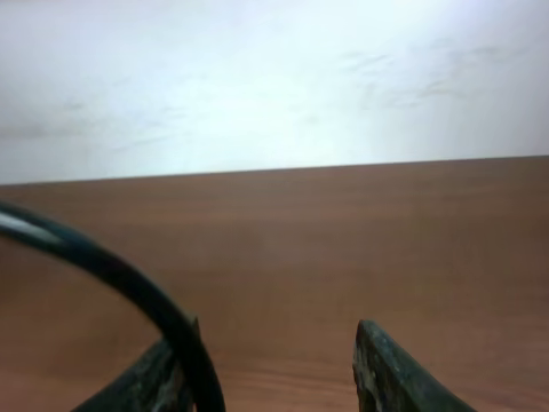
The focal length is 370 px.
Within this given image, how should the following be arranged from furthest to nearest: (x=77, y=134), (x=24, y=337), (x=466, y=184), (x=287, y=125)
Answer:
(x=77, y=134), (x=287, y=125), (x=466, y=184), (x=24, y=337)

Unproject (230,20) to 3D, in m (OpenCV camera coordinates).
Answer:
(-0.067, -0.286, 0.568)

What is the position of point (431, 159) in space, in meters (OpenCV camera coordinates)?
(0.284, -0.084, 0.663)

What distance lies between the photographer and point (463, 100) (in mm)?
583

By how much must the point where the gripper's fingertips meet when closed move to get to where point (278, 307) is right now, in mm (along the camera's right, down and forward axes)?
(4, 98, 392)

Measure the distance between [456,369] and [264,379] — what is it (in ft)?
0.68

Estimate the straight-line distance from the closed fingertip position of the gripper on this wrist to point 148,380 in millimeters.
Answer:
40

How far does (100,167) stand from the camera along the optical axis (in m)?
0.81

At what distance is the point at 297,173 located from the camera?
71.1 cm

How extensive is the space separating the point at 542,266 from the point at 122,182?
759mm

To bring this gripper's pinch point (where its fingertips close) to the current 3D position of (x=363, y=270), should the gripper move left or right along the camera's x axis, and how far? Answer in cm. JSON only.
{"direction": "right", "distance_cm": 12.0}

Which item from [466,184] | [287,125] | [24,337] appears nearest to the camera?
[24,337]

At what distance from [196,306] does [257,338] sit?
106 mm

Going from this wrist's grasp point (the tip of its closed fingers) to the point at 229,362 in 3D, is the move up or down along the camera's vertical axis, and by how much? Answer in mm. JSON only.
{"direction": "down", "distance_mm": 151}

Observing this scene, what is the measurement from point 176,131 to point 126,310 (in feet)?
1.14

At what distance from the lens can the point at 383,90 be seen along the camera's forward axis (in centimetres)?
59.7

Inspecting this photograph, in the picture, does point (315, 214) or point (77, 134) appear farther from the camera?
point (77, 134)

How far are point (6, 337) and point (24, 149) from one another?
0.45 meters

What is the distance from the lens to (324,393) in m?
0.39

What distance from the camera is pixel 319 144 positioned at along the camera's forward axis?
682 millimetres

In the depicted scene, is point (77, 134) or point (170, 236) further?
point (77, 134)

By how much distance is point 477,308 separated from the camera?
1.425ft

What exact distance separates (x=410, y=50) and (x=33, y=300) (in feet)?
2.27

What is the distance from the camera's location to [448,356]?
39.7cm

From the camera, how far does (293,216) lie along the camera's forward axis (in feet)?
2.03

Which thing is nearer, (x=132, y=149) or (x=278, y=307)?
(x=278, y=307)

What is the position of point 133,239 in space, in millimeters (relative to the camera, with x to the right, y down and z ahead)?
(-245, 59, 649)
